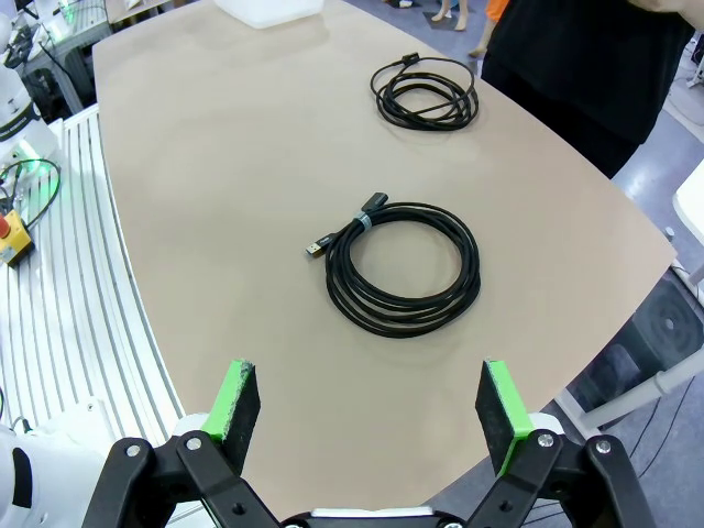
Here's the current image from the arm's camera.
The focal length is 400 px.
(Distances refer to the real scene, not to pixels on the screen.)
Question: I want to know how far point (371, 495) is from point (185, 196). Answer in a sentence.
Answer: The segment joining point (371, 495) and point (185, 196) has a length of 39.1 centimeters.

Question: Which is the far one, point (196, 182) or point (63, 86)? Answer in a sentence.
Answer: When point (196, 182) and point (63, 86) are compared by camera distance, the farther is point (63, 86).

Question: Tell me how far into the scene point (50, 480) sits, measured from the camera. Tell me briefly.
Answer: The camera depth at point (50, 480) is 27.5 centimeters.

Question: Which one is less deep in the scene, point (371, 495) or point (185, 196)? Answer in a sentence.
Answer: Of point (371, 495) and point (185, 196), the camera is closer to point (371, 495).

